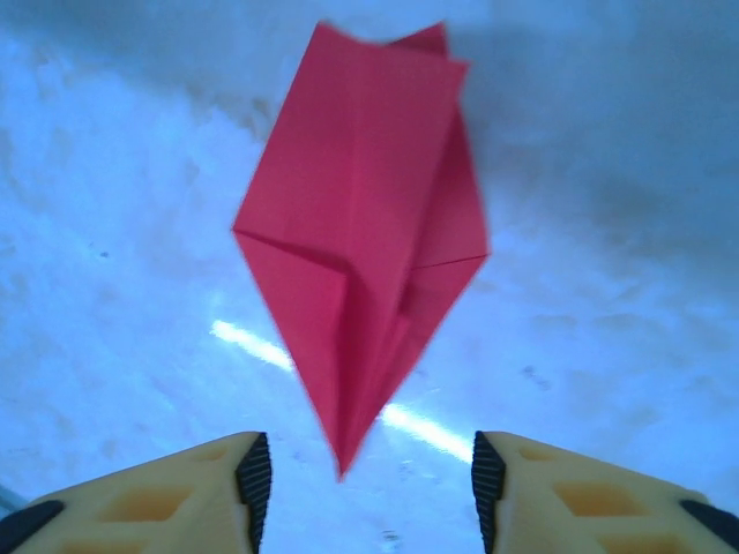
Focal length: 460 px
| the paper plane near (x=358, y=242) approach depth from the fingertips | 0.12 metres |
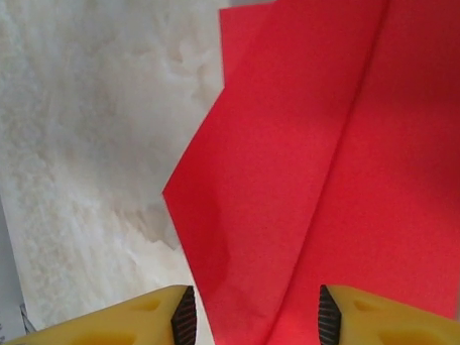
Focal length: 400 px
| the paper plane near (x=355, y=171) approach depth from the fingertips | 0.05 metres |
